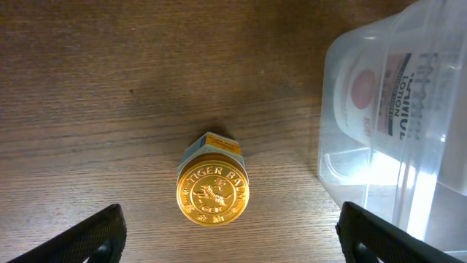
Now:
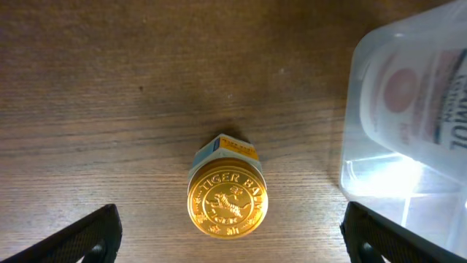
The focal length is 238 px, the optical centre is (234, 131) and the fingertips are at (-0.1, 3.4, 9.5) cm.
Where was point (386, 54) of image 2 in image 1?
[353, 56]
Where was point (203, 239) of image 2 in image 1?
[194, 231]
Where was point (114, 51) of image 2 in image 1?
[105, 57]
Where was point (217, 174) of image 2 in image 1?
[202, 167]
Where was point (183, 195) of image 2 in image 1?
[174, 190]
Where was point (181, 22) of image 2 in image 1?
[167, 29]
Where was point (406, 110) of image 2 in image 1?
[367, 106]
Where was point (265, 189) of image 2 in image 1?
[246, 180]
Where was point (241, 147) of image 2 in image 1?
[226, 144]
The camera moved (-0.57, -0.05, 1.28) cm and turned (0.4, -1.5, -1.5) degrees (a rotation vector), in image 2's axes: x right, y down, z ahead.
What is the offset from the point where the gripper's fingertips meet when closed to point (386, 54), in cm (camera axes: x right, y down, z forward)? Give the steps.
Match in image 1: (353, 56)
Lens distortion: small
Corrected for the turn = (353, 56) rotated by (-0.4, 1.5, 1.5) degrees = (363, 60)
Parallax in x = 363 − 386 = -23 px
Pixels from centre = 363 − 234 = 129 px
Depth = (focal length × move right − pixels from centre × move ahead) ÷ parallax = (238 × (-0.57) − 129 × 1.28) ÷ (-23) = (-135.66 − 165.12) ÷ (-23) = -300.78 ÷ (-23) = 13.1 cm
Right of the camera = (x − centre x) × depth ÷ focal length = (386 − 234) × 13.1 ÷ 238 = 8.4 cm
Down from the camera = (y − centre y) × depth ÷ focal length = (54 − 131) × 13.1 ÷ 238 = -4.2 cm
From the fingertips = (right, down, depth) − fingertips = (8.4, -4.2, 13.1) − (-0.1, 3.4, 9.5) = (8.5, -7.6, 3.6) cm
Between the fingers? no
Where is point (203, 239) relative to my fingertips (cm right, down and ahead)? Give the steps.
Match in image 1: (194, 231)
Lens distortion: small
Corrected for the turn = (194, 231) rotated by (-0.4, 1.5, 1.5) degrees = (198, 232)
Parallax in y = 232 − 239 = -7 px, too small to triangulate
Depth by eye ≈ 17.6 cm
Right of the camera = (x − centre x) × depth ÷ focal length = (203 − 234) × 17.6 ÷ 238 = -2.3 cm
Down from the camera = (y − centre y) × depth ÷ focal length = (239 − 131) × 17.6 ÷ 238 = 8.0 cm
From the fingertips = (right, down, depth) − fingertips = (-2.3, 8.0, 17.6) − (-0.1, 3.4, 9.5) = (-2.2, 4.6, 8.1) cm
Between the fingers? no
